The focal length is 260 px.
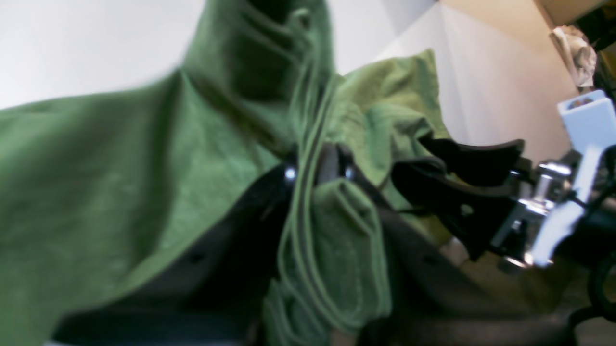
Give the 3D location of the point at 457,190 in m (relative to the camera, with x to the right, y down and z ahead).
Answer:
(0.100, 0.010, 0.181)

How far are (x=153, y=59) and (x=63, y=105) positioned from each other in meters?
0.060

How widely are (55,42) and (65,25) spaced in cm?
1.4

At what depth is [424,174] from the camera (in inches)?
7.61

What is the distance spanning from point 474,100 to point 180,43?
1.417ft

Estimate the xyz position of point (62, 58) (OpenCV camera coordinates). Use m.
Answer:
(-0.147, -0.069, 0.150)

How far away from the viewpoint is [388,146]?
0.714ft

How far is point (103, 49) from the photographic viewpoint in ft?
0.537

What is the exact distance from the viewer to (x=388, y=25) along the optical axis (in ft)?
1.178

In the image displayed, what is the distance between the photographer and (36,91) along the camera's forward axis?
141 millimetres

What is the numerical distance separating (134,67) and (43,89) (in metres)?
0.049

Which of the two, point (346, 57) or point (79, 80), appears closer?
point (79, 80)

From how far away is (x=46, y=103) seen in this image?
0.470 ft

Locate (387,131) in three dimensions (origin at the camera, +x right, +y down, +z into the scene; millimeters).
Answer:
(63, -38, 222)

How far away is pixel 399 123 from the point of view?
8.89 inches

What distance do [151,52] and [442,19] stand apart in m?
0.475

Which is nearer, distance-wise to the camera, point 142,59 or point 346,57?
point 142,59

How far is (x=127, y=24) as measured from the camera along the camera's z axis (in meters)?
0.174

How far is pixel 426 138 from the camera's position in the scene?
0.775 ft
